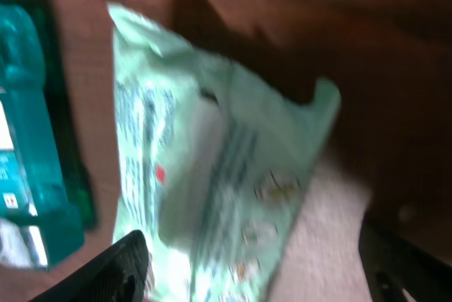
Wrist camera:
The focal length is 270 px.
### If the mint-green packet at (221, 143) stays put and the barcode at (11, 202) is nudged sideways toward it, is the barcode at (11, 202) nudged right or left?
right

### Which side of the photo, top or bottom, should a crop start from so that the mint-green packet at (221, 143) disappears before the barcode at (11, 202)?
top

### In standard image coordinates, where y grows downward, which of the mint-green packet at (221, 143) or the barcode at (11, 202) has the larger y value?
the barcode

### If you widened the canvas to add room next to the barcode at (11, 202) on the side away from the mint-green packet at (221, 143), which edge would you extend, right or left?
left

